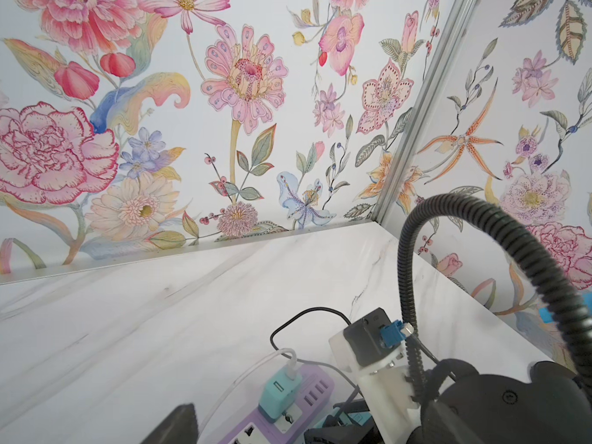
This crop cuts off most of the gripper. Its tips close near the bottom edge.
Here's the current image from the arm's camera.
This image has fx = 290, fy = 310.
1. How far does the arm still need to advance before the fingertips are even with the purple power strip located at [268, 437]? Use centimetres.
Something like 13 cm.
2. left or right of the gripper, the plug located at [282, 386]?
Pretty sure it's left.
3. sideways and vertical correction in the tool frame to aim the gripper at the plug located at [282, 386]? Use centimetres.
The sideways and vertical offset from the gripper's axis to the plug located at [282, 386] is 3 cm to the left and 17 cm down.
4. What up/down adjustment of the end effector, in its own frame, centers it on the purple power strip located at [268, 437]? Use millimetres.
The up/down offset of the purple power strip located at [268, 437] from the tool axis, in gripper coordinates, is 209 mm down.
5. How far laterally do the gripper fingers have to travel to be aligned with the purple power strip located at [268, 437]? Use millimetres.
Roughly 46 mm to the left for the purple power strip located at [268, 437].
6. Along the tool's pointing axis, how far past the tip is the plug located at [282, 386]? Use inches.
I'd say 6 in.
